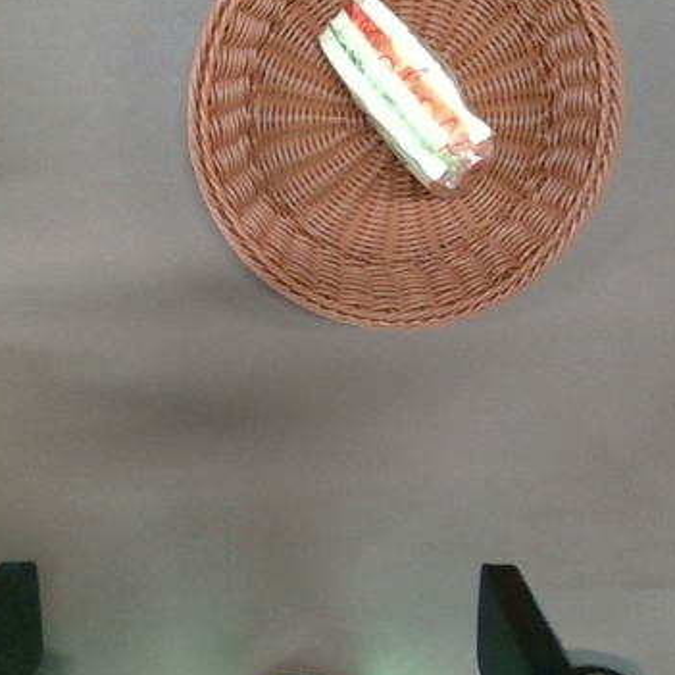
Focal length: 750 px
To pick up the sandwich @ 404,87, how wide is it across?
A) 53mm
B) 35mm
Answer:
A)
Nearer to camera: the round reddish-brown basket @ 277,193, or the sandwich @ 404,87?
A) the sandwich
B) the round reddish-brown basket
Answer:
A)
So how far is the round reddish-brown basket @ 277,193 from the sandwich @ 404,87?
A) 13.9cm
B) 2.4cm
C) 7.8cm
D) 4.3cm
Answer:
A)
